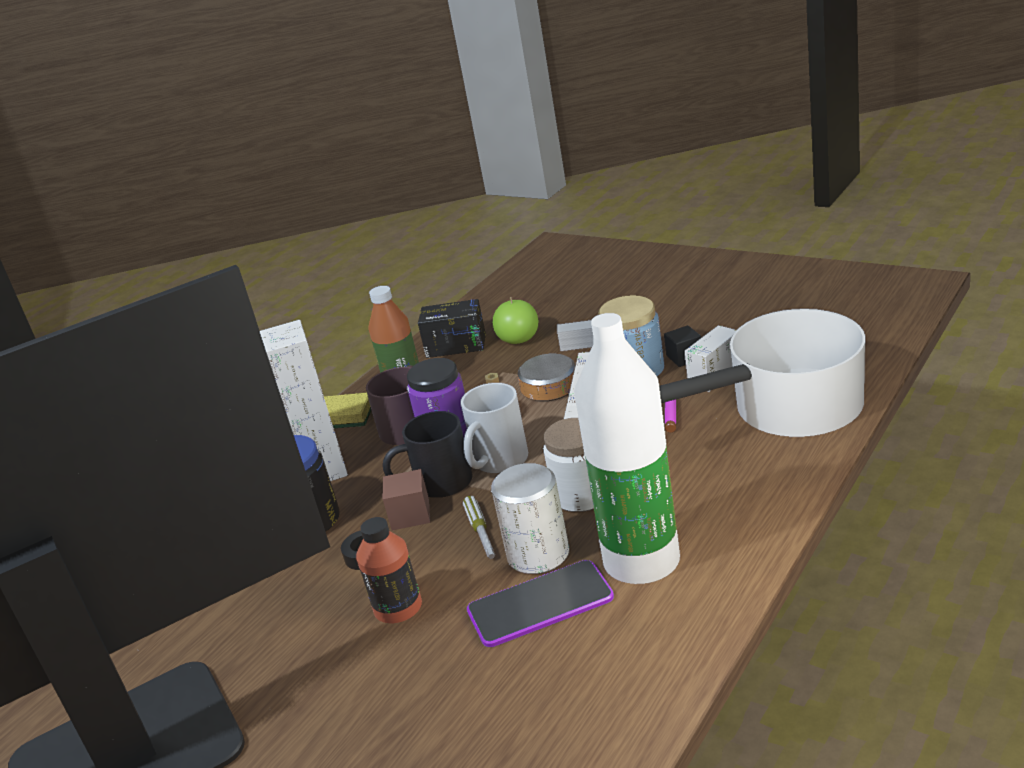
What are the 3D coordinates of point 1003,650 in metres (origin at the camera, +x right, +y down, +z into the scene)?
(0.932, 0.505, 2.114)

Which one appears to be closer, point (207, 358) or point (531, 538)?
point (207, 358)

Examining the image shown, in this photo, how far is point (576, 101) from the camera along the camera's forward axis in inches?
178.49

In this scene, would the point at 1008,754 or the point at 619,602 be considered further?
the point at 1008,754

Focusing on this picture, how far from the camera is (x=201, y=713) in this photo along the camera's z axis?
1.175 m

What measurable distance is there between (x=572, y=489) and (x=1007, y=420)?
178.2 centimetres

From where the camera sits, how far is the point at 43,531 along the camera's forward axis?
3.334ft

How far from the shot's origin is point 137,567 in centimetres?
107.7

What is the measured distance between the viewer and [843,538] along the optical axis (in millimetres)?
2461

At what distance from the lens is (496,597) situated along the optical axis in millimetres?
1253

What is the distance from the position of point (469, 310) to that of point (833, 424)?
0.608 metres

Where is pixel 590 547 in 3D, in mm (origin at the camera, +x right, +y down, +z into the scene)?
(92, 192, 1312)

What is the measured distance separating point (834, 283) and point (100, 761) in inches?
49.16

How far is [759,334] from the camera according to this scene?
1527mm

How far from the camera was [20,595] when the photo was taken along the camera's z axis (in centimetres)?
99.9

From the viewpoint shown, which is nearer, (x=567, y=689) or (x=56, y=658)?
(x=56, y=658)

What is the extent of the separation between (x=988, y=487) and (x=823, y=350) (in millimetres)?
1219

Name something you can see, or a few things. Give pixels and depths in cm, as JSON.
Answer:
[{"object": "mug", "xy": [493, 430], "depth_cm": 143.9}, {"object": "can", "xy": [530, 518], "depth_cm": 124.3}]
